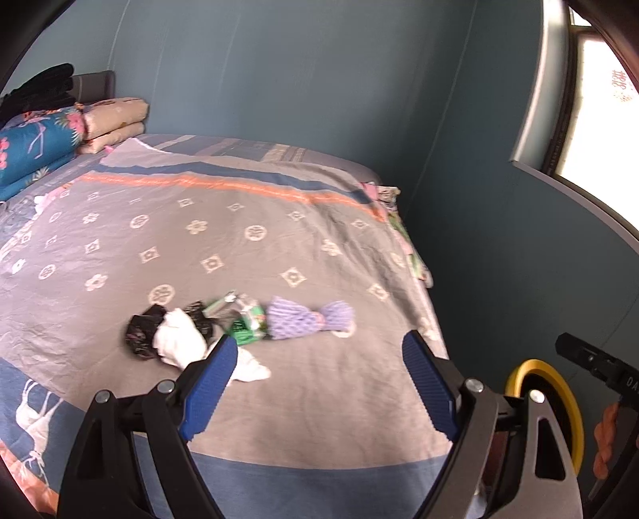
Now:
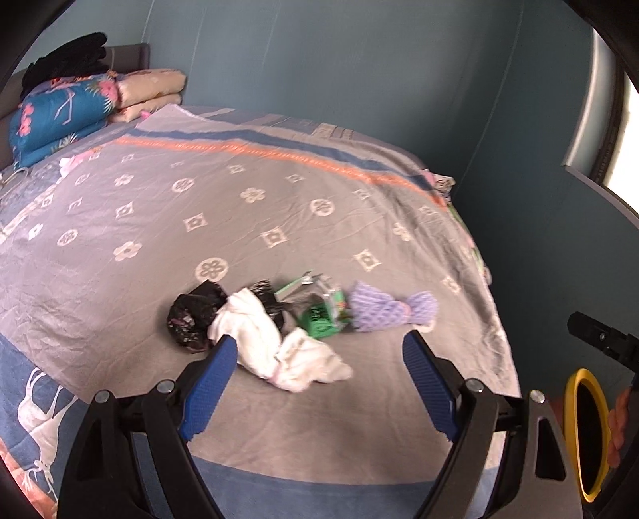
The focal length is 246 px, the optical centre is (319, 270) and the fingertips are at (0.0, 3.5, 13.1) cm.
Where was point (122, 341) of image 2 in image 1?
[94, 354]
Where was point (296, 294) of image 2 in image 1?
[220, 311]
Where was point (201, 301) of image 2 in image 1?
[149, 319]
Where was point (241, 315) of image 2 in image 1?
[175, 329]
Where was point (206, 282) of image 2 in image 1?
[154, 305]
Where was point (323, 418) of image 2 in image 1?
[244, 410]
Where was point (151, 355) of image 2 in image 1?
[116, 364]
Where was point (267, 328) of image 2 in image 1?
[196, 338]
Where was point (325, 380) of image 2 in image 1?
[244, 379]
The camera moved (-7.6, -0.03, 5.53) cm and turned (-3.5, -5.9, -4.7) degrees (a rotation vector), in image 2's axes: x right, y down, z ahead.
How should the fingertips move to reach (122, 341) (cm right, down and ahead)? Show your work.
Match in image 1: (94, 354)
Lens distortion: too large to triangulate
Depth by eye ~ 19.2 cm
Right of the camera ~ -21.1 cm
Down from the camera ~ 7.5 cm
From the fingertips = (right, down, depth) - fingertips = (-21.1, 7.5, 19.2) - (0.0, 3.5, 13.1) = (-21.1, 4.0, 6.1) cm
Would closing now pinch that exact spot? no
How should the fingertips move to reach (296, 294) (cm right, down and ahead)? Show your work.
Match in image 1: (220, 311)
Lens distortion: too large to triangulate
Depth by eye ~ 26.0 cm
Right of the camera = (x - centre x) * depth / focal length = (296 - 319) * 26.0 / 246 = -2.4 cm
Down from the camera = (y - centre y) * depth / focal length = (294 - 270) * 26.0 / 246 = 2.5 cm
From the fingertips = (right, down, depth) - fingertips = (-2.4, 2.5, 26.0) - (0.0, 3.5, 13.1) = (-2.4, -1.0, 12.9) cm
Would closing now pinch that exact spot? no
